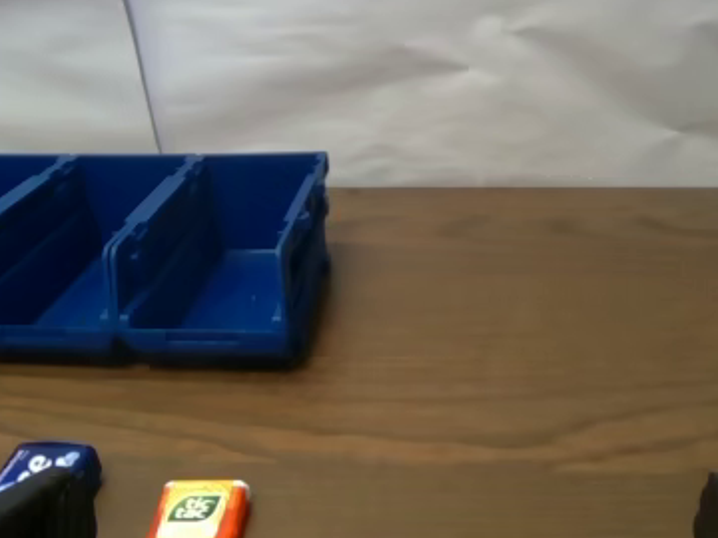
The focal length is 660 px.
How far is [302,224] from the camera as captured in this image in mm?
390

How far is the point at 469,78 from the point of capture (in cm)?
54.1

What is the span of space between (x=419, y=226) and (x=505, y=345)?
0.174 meters

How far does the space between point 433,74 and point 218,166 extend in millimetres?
196

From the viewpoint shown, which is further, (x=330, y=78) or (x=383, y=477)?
(x=330, y=78)

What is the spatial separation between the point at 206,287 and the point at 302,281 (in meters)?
0.104

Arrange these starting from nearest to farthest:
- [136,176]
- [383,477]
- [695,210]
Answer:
[383,477] < [136,176] < [695,210]

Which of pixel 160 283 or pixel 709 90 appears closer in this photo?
pixel 160 283

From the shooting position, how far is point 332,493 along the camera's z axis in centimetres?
30.8

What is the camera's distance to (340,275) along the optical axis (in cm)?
48.1

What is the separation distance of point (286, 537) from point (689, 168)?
0.469 meters

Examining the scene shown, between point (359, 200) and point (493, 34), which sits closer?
point (493, 34)

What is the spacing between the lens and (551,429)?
13.10 inches

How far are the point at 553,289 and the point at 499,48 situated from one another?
0.210 m

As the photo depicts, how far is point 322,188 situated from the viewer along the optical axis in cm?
43.6

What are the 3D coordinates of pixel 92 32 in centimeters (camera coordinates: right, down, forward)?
(-22.3, -19.9, 56.4)

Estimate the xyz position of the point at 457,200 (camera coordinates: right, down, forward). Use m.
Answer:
(0.089, -0.062, 0.583)

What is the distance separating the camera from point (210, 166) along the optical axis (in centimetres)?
48.0

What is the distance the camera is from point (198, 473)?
0.324 metres

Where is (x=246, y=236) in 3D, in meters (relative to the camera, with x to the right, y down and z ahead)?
(-0.085, -0.025, 0.506)

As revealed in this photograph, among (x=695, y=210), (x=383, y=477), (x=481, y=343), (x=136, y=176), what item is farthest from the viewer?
(x=695, y=210)

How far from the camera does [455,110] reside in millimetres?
557

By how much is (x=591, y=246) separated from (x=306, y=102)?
0.882 feet
